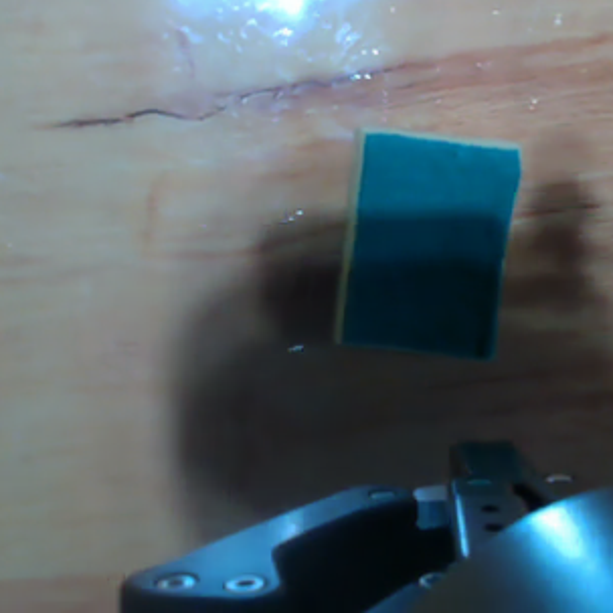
Prompt: Does the width of the sponge at (433, 185) exceed 50 millimetres? Yes or no?
Response: yes

Prompt: What's the depth of the sponge at (433, 185) in this frame?
Response: Maybe 413 millimetres.

